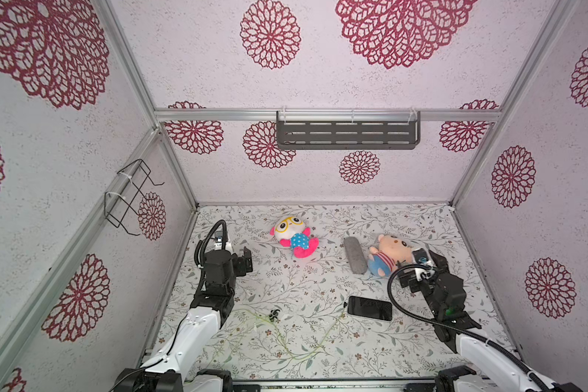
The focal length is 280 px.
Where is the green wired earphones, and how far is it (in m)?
(273, 316), 0.898 m
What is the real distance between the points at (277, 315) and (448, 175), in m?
0.904
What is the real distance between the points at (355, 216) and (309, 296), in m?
0.426
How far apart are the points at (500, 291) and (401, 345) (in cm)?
46.3
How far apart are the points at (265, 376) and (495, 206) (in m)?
0.985
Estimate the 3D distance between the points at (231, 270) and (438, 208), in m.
0.959
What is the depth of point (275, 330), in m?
0.882
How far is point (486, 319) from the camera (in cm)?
90.4
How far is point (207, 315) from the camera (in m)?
0.574
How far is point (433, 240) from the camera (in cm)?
111.9
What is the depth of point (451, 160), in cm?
112.0
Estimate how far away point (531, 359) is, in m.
0.863
